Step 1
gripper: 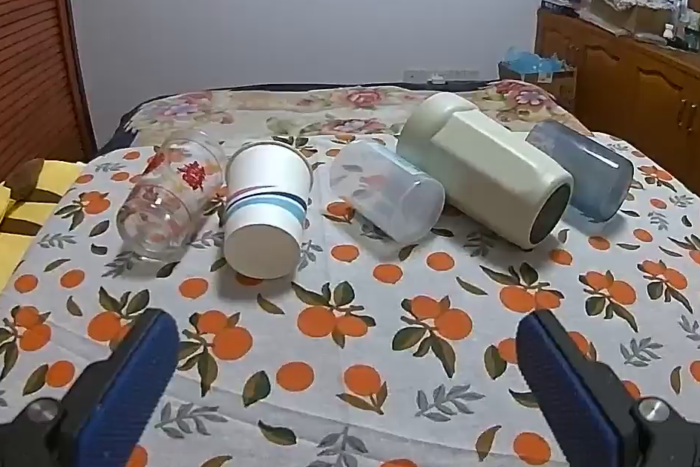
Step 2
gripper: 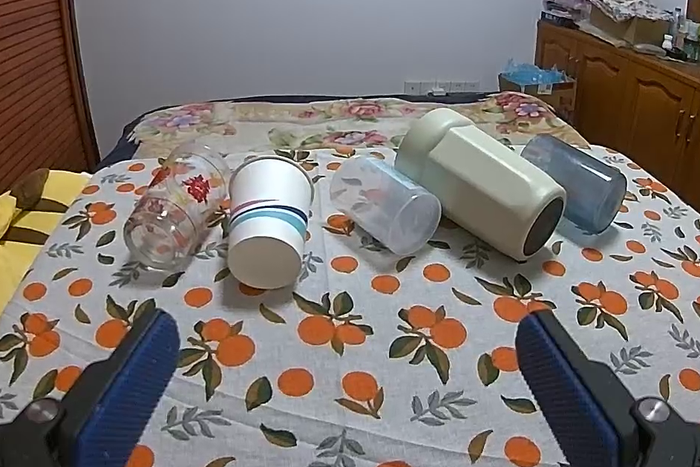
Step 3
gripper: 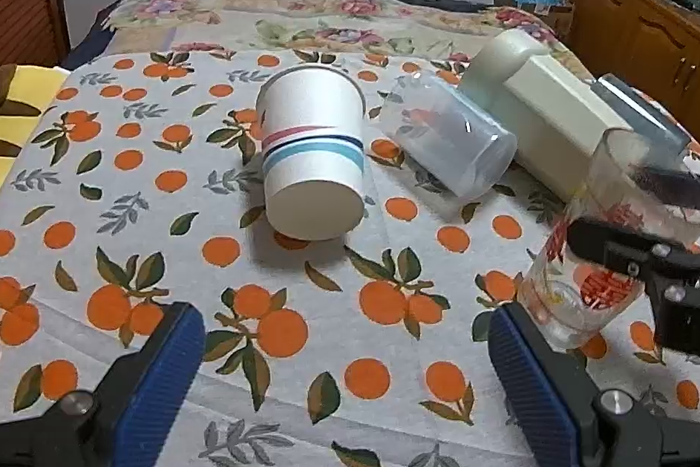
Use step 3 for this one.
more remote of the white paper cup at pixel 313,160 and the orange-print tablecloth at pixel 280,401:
The white paper cup.
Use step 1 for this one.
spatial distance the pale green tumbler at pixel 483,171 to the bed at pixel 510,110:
115.0 cm.
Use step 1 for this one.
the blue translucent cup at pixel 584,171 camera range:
36.6 cm.
